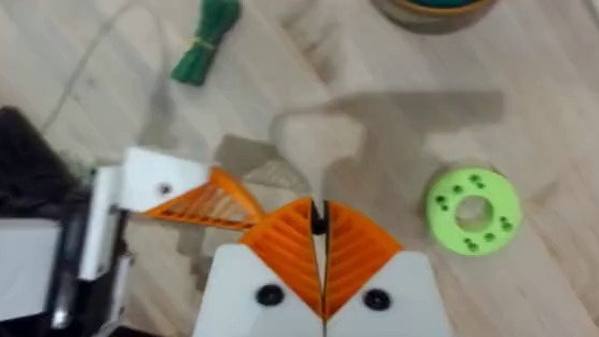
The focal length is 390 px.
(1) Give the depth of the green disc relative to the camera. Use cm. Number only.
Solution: 39
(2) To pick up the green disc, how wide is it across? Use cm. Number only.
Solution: 9
